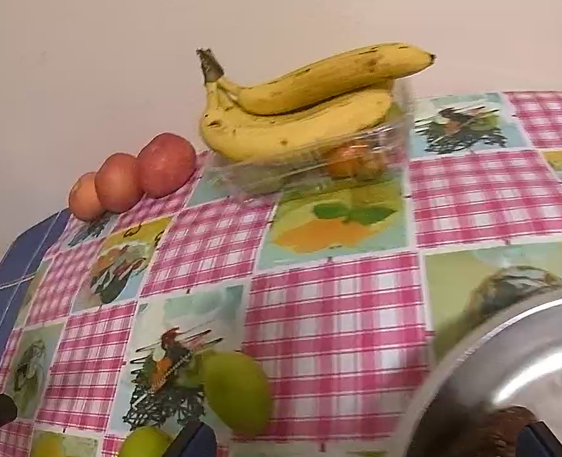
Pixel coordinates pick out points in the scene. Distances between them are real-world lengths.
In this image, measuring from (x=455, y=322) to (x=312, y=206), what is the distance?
167mm

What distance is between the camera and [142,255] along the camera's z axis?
0.391 metres

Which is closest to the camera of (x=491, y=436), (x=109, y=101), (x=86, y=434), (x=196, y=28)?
(x=491, y=436)

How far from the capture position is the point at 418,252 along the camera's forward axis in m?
0.245

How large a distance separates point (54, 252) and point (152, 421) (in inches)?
15.83

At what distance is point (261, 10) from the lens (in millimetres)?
393

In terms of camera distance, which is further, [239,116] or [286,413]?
[239,116]

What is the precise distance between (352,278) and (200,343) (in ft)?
0.400

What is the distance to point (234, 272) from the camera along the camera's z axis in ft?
1.000

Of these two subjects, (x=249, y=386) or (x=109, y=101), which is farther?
(x=109, y=101)

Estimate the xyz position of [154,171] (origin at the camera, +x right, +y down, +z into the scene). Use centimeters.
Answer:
(-15.4, -7.4, 44.6)

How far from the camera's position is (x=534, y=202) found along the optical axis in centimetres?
23.6

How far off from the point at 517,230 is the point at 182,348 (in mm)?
259

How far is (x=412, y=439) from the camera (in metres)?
0.142

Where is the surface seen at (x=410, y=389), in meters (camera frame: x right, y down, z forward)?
(0.070, 0.088, 0.189)

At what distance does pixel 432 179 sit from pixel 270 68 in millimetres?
250

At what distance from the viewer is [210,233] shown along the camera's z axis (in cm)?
36.3

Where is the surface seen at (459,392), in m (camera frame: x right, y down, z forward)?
(0.085, 0.077, 0.156)

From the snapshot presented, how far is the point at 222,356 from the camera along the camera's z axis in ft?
0.713

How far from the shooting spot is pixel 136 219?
469 millimetres

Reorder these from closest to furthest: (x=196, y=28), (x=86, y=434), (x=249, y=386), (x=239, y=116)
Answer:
(x=249, y=386) < (x=86, y=434) < (x=239, y=116) < (x=196, y=28)

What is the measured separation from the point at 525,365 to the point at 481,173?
180mm

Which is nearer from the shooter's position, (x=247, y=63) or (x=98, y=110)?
(x=247, y=63)
